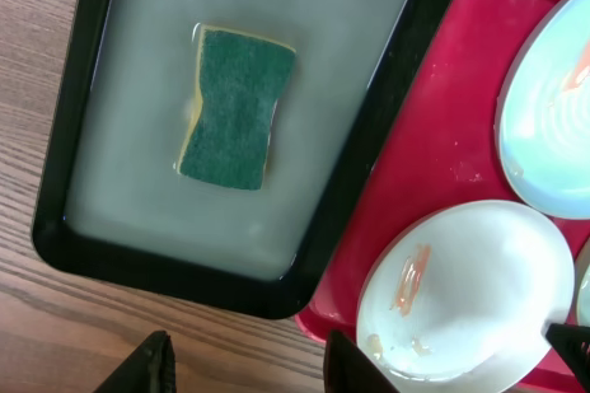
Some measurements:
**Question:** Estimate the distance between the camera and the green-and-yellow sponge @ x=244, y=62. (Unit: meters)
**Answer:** It's roughly 0.23 meters from the lens.

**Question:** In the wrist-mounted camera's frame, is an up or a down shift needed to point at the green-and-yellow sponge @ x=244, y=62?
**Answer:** It's up.

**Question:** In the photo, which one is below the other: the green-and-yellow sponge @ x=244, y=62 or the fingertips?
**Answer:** In the photo, the fingertips are below the green-and-yellow sponge @ x=244, y=62.

